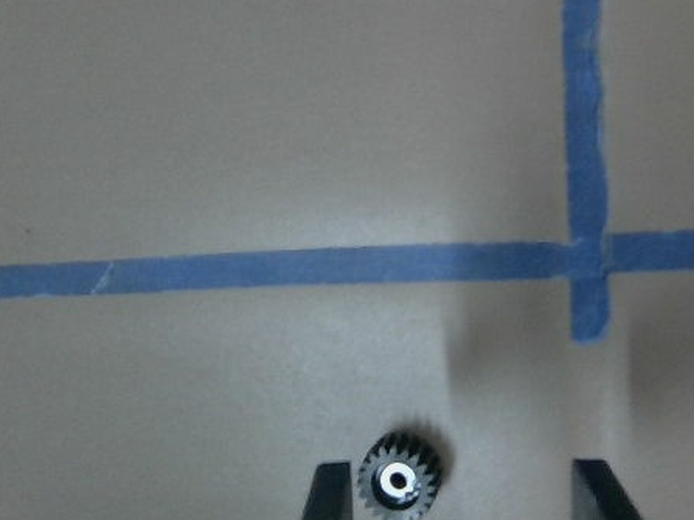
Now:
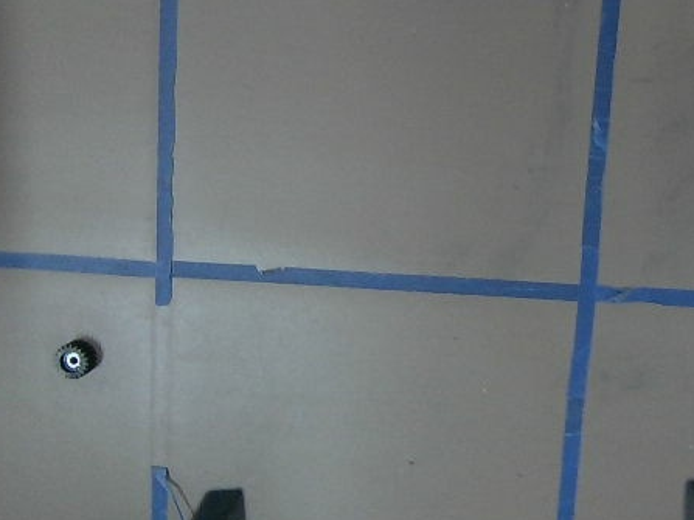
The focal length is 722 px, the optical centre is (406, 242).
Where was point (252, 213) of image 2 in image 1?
out of view
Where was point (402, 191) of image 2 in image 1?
out of view
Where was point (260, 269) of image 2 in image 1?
out of view
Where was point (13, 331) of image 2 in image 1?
[261, 423]
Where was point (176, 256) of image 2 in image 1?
[617, 226]
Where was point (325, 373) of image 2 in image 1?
out of view
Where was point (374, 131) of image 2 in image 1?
out of view
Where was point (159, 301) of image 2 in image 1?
[579, 331]
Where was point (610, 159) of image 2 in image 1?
out of view
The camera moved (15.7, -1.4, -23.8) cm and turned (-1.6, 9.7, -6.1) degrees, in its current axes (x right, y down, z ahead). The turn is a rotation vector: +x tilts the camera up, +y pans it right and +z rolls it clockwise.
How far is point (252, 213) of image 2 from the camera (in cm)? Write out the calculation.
In image 1: out of view, so can't triangulate
Estimated depth ≈ 41.8 cm
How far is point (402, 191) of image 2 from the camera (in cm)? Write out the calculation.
In image 1: out of view, so can't triangulate
Estimated depth ≈ 41.2 cm
